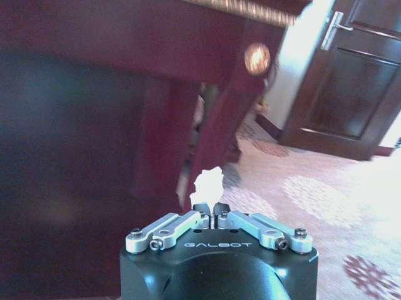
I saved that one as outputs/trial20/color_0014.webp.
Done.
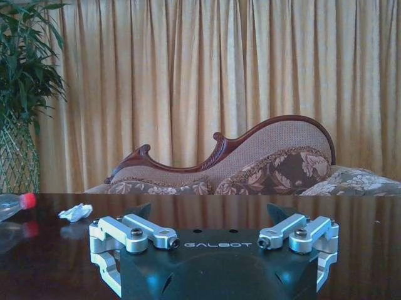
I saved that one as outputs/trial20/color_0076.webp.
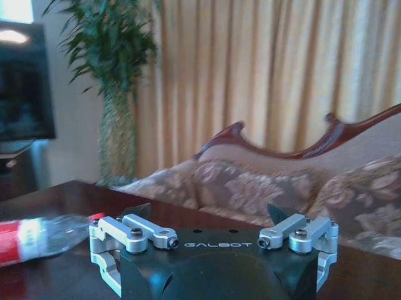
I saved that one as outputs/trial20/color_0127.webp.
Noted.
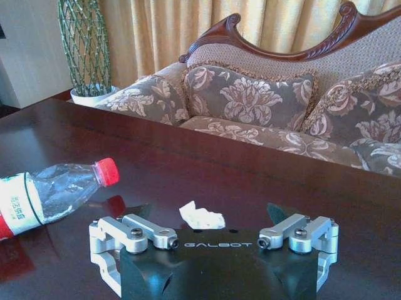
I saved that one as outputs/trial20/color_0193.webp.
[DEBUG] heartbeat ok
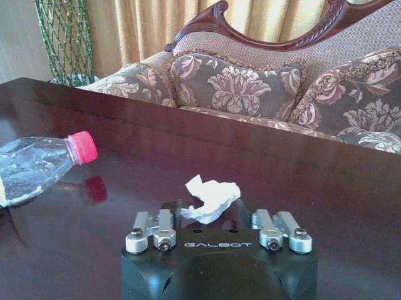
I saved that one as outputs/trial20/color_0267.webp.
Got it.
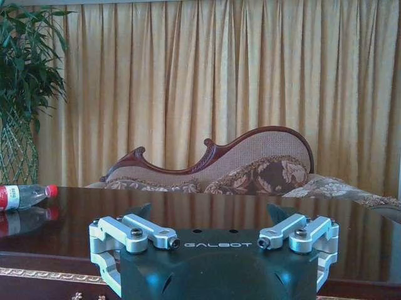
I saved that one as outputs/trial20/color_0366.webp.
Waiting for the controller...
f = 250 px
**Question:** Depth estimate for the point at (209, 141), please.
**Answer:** 6.5 feet

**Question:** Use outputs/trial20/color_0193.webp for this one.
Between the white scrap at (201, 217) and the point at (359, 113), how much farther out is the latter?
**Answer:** 2.7 feet

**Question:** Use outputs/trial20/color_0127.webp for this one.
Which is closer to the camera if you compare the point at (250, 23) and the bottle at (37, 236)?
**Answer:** the bottle at (37, 236)

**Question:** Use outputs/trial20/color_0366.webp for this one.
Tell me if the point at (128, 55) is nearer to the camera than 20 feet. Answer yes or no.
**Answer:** yes

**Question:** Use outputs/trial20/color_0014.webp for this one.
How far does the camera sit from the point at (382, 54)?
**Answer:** 5.2 feet

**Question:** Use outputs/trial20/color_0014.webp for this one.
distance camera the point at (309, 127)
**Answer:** 6.0 feet

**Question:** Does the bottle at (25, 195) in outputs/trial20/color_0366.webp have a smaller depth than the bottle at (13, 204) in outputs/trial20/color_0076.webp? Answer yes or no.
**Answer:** no

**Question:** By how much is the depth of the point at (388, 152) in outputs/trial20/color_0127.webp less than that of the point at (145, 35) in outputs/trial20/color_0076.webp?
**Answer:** 3.7 feet

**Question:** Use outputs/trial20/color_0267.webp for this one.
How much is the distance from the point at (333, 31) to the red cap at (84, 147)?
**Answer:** 4.7 feet

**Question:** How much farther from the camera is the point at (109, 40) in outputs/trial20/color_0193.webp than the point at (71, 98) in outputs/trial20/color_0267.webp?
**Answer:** 6.3 feet

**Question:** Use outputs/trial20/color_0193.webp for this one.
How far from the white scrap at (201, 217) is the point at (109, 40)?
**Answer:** 8.3 feet

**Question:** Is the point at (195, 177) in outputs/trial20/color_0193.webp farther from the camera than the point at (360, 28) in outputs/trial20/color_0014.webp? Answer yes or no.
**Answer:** no

